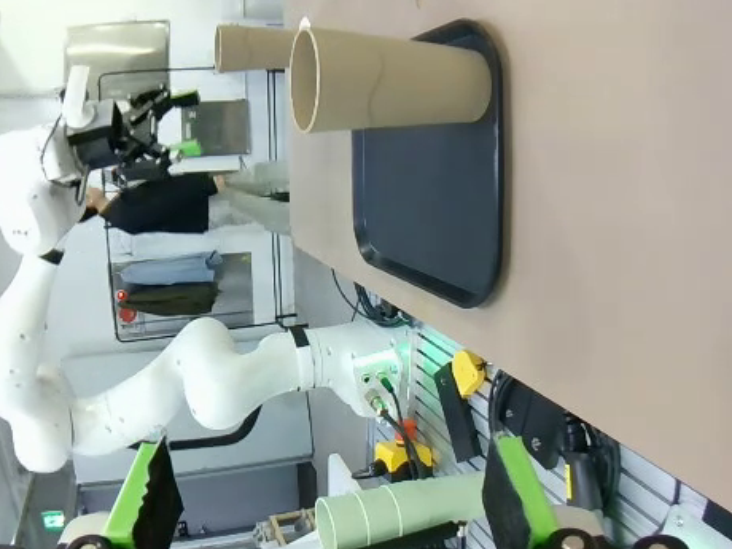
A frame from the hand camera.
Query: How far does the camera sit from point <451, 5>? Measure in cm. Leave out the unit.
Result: 51.3
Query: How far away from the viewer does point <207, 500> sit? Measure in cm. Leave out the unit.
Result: 459.6
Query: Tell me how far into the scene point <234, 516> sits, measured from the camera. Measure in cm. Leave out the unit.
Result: 467.8
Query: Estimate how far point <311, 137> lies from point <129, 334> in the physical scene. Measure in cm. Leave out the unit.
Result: 364.3
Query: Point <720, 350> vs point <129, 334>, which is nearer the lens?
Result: point <720, 350>
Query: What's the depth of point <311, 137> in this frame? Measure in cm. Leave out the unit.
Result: 98.0
